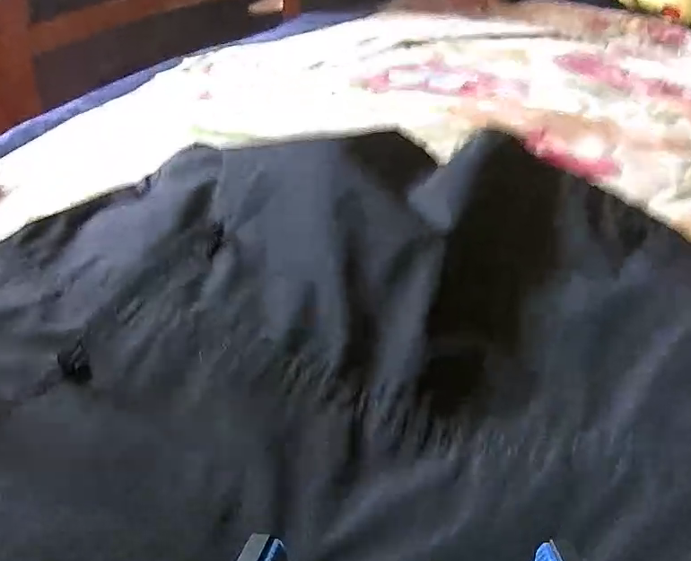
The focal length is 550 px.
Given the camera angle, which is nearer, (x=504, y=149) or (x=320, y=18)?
(x=504, y=149)

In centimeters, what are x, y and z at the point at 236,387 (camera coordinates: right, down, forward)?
(-3.1, 3.0, 15.5)

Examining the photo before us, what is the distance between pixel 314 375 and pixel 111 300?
86 millimetres

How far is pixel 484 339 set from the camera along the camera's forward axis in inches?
6.61

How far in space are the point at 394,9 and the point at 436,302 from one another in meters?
1.242

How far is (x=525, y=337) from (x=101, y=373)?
0.135m

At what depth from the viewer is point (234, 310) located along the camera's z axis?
0.180m

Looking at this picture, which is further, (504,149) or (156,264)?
(504,149)

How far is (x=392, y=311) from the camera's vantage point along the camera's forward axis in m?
0.168

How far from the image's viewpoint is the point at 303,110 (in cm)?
49.0

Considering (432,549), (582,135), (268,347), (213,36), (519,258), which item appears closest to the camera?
(432,549)

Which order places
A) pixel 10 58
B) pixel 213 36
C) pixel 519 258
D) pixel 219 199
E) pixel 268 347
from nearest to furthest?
pixel 268 347 → pixel 519 258 → pixel 219 199 → pixel 10 58 → pixel 213 36

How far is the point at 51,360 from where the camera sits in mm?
162

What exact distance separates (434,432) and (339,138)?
0.161m

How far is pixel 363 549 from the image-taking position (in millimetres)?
115

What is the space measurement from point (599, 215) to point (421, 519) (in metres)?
0.190

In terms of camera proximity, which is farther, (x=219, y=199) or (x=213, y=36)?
(x=213, y=36)

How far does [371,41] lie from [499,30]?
0.288 metres

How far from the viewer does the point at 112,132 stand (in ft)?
1.677

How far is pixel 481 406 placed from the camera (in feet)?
0.491

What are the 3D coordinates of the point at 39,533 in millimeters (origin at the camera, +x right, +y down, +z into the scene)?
(-77, 56, 110)

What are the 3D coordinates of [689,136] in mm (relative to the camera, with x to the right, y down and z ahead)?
(326, -161, 458)

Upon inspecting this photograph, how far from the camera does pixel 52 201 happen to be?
377 millimetres
